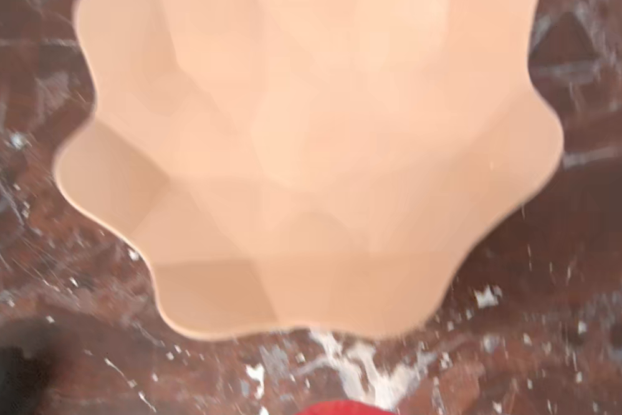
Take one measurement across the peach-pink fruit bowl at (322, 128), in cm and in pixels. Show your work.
Actual size ~ 23.3 cm
Edge pixels: (96, 97), (535, 92)
Size in pixels = sqrt((535 - 96)**2 + (97 - 92)**2) = 439 px
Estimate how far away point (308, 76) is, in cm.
27.2
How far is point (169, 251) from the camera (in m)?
0.22
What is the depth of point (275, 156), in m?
0.27
